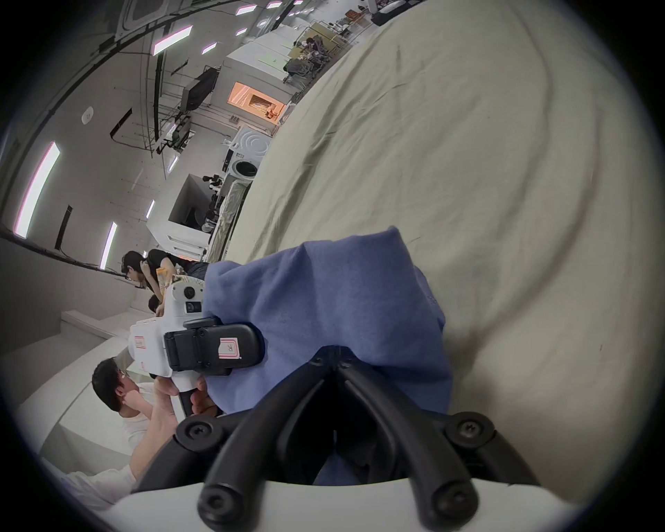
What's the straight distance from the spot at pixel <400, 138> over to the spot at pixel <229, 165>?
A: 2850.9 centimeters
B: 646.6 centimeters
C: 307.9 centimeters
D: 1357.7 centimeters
C
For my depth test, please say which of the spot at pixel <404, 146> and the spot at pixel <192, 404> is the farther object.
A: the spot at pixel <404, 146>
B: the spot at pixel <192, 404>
B
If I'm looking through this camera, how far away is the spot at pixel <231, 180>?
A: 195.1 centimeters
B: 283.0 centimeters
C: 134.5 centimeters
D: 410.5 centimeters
B
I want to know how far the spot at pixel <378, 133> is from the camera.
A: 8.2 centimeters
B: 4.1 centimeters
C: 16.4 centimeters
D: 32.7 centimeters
C
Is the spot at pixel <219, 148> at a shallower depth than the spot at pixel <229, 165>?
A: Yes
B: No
B
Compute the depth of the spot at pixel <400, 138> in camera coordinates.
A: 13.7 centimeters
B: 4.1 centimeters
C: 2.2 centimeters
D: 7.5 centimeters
A
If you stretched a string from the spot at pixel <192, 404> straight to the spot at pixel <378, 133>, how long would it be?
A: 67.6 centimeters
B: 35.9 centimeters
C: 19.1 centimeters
B
